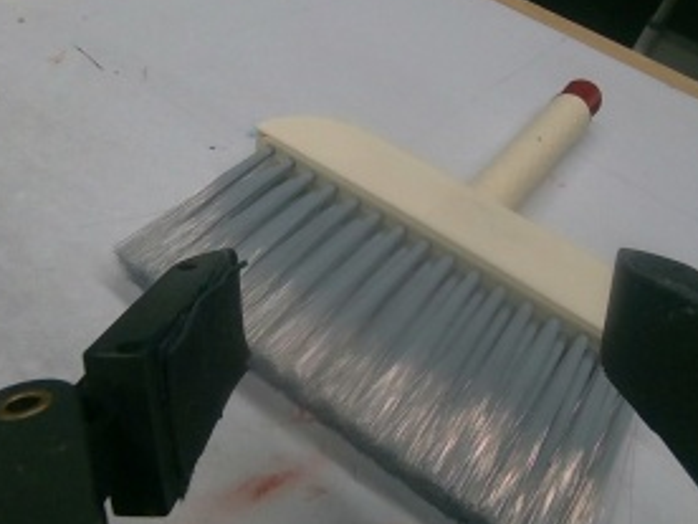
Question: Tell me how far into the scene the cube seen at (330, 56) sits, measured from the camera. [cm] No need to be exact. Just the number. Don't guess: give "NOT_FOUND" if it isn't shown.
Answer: NOT_FOUND

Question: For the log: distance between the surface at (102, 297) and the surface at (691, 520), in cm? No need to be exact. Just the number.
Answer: 18

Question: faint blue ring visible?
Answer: no

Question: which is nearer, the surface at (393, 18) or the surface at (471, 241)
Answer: surface at (471, 241)

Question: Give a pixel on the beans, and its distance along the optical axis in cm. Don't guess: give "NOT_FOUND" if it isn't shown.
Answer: NOT_FOUND

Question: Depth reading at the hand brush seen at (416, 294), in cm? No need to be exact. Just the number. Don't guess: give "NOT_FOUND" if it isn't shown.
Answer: 17

